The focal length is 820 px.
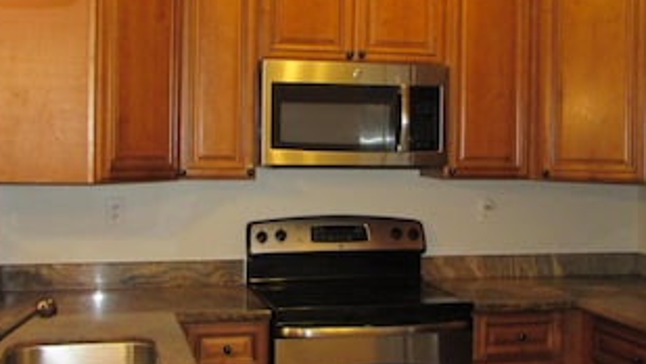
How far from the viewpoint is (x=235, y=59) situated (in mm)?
3142

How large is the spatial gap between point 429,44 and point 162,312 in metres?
1.46

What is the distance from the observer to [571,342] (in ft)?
10.3

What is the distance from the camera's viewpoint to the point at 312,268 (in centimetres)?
347

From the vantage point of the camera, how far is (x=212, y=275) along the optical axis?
343cm

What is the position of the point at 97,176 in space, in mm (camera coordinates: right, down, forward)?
(-757, -19, 2776)

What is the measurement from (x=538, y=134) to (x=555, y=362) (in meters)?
0.90

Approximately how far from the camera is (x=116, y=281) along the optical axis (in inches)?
131

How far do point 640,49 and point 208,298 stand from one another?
1.91 m

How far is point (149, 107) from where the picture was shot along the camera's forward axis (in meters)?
2.95

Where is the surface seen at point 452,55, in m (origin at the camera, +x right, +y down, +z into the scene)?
(0.53, -0.51, 3.31)

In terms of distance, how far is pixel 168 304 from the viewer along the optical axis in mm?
3019

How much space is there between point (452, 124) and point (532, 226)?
2.48ft

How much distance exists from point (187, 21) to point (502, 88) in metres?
1.29

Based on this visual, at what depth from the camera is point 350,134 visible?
127 inches

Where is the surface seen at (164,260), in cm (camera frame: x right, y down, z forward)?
(-65, 32, 340)

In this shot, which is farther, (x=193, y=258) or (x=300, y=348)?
(x=193, y=258)

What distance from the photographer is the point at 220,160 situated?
10.3ft

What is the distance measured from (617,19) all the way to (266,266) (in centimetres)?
172
